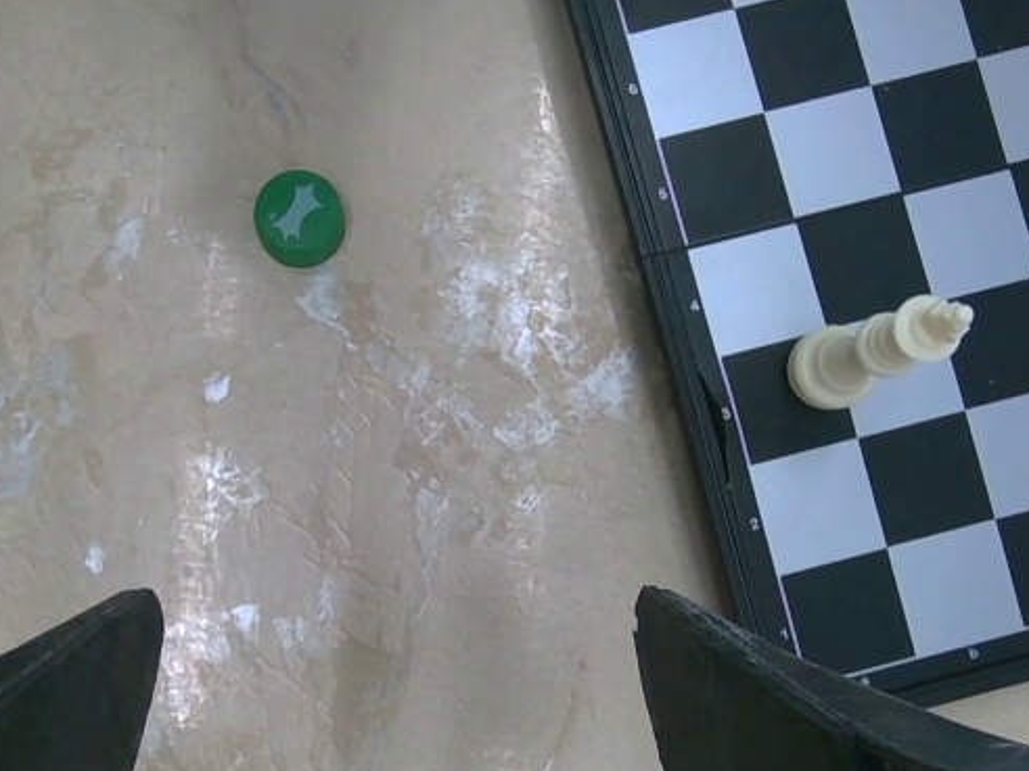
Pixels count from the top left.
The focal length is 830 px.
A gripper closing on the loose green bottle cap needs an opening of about 3.0 centimeters.
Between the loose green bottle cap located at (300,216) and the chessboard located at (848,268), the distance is 17.5 centimeters.
